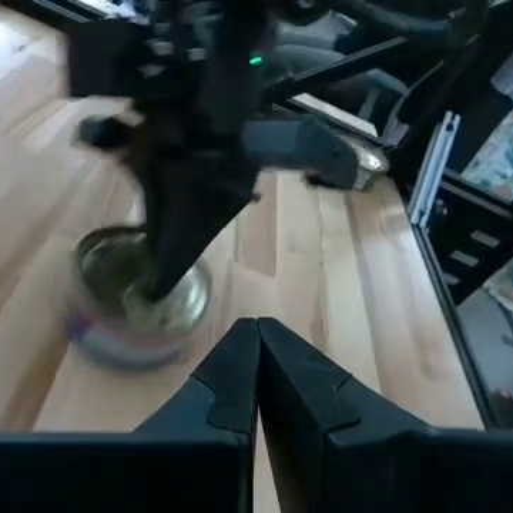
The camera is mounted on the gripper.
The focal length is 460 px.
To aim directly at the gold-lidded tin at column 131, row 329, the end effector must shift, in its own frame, down.
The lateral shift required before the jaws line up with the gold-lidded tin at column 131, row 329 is 2.3 inches to the left.
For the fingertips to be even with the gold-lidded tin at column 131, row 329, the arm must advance 5.1 inches.
